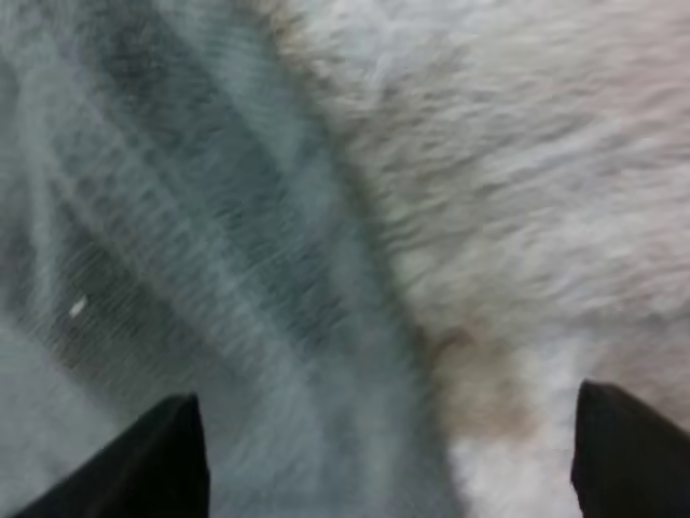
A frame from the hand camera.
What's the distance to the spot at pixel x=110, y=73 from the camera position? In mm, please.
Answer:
The spot at pixel x=110, y=73 sits about 135 mm away.
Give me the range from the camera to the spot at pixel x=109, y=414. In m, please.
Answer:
0.175 m or so.
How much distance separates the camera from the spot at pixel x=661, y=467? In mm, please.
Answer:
93 mm.
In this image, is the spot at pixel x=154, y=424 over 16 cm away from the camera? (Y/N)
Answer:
N
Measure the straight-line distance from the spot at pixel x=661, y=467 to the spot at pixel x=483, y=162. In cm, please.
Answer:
Best guess: 5.3 cm.
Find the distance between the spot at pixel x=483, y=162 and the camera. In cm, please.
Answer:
Somewhere near 11.0 cm.
